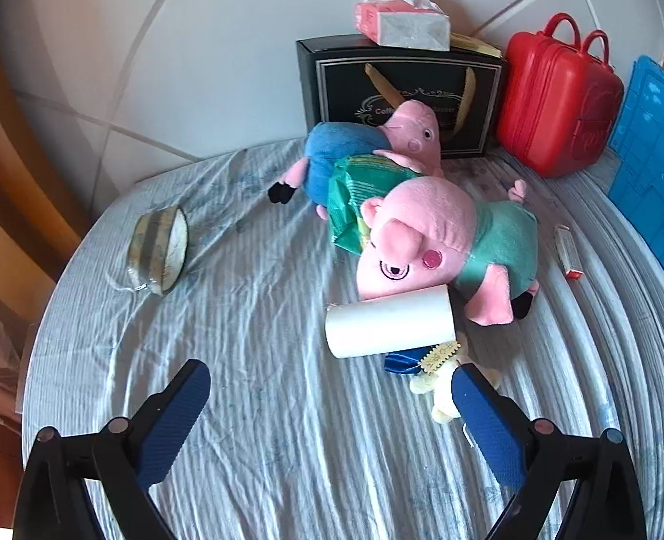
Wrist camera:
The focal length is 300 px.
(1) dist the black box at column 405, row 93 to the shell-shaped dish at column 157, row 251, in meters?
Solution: 0.351 meters
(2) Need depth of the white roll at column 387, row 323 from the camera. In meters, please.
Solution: 0.218 meters
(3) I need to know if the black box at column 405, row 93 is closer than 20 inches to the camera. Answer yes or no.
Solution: Yes
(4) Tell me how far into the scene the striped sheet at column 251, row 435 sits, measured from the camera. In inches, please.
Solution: 8.7 inches
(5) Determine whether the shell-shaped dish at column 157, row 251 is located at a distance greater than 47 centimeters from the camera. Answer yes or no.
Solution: No
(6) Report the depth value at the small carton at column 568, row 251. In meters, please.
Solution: 0.291 meters
